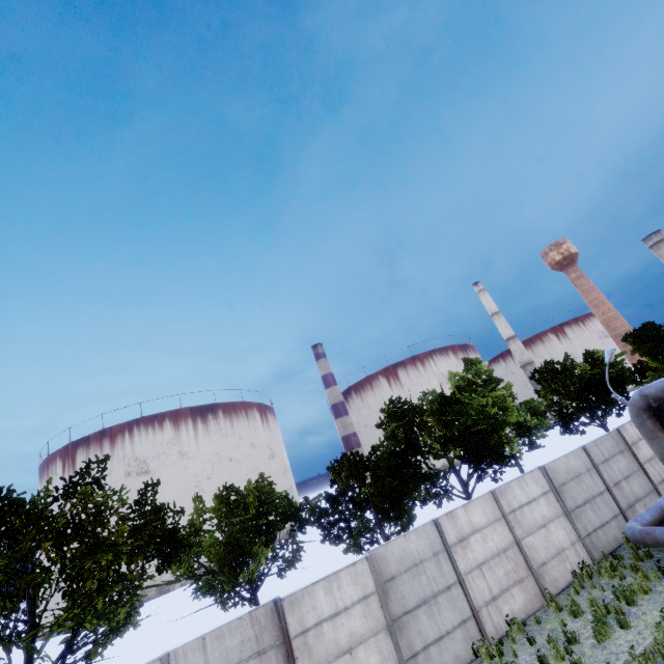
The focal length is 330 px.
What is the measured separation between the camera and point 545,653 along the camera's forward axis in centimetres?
925

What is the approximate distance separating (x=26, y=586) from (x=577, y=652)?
48.7 feet

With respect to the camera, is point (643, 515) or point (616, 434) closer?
point (643, 515)

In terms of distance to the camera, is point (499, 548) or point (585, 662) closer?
point (585, 662)

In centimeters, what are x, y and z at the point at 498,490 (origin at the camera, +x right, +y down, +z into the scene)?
(657, 624, 1309)

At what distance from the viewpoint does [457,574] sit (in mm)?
11086

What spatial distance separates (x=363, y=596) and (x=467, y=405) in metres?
8.81

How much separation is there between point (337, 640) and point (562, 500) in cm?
1041

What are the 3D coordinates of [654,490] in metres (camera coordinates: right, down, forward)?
(14.90, 7.32, 15.35)

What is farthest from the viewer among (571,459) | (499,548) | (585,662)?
(571,459)

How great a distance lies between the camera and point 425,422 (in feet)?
56.0

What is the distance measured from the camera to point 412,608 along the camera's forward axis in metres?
10.2

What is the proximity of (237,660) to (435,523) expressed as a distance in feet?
23.2

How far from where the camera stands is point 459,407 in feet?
51.9

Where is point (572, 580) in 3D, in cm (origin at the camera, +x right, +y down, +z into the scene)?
(879, 909, 1215)

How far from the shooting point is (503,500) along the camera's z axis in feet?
42.4

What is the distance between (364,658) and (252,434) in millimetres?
71967

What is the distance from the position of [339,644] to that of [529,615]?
22.1 ft

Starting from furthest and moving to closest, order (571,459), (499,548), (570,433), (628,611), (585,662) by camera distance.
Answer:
(570,433), (571,459), (499,548), (628,611), (585,662)

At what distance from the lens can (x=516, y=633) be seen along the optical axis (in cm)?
1053

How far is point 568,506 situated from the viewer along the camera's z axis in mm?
13531

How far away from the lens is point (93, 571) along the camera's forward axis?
33.6 ft

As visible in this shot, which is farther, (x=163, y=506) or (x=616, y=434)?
(x=616, y=434)
